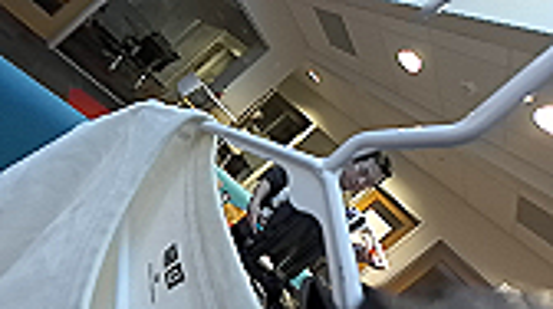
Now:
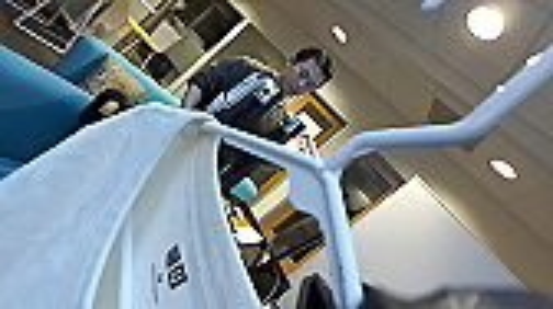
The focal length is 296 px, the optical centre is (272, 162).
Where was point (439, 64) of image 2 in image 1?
[514, 160]
